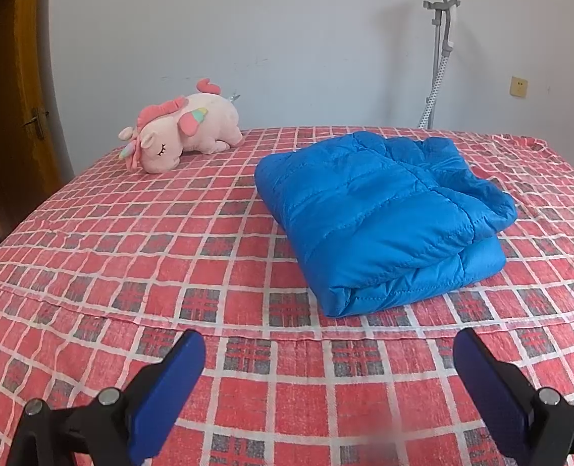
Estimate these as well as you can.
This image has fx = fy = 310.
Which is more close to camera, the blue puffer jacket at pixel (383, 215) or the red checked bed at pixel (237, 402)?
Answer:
The red checked bed
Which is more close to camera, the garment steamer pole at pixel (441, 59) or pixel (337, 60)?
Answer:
The garment steamer pole at pixel (441, 59)
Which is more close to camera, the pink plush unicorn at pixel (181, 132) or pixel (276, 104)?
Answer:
The pink plush unicorn at pixel (181, 132)
